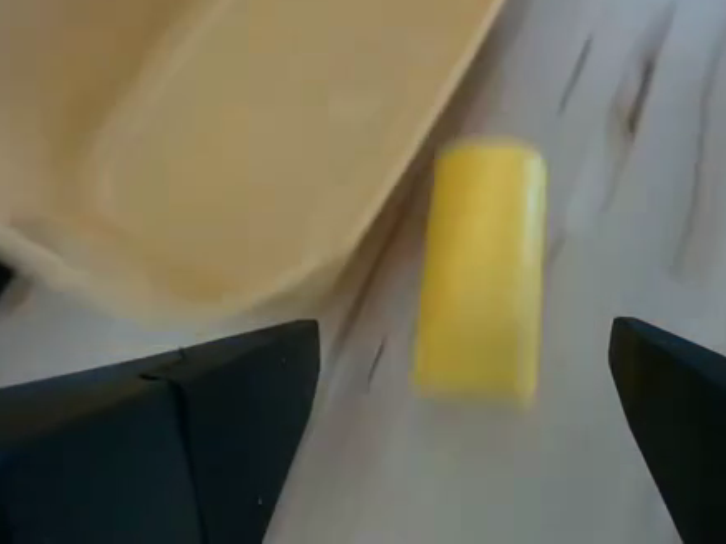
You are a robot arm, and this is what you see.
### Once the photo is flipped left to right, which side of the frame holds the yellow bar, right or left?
left

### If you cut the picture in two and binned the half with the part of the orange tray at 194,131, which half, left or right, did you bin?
left

